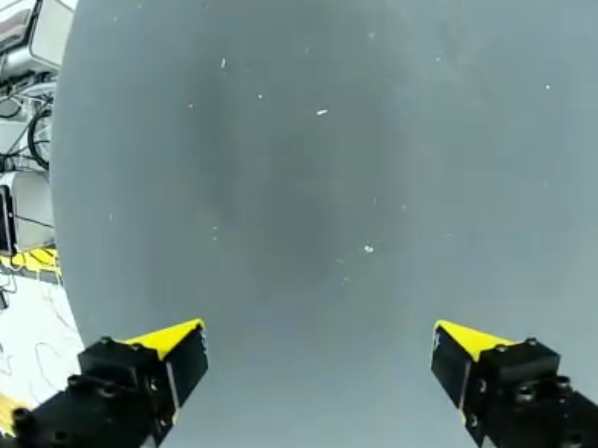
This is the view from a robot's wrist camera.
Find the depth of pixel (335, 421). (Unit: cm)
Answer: 24.1
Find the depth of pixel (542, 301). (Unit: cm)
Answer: 23.3
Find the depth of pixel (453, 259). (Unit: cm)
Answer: 22.1
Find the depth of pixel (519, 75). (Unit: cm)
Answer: 19.9
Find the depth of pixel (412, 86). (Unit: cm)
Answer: 20.0
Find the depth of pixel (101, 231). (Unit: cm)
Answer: 20.9
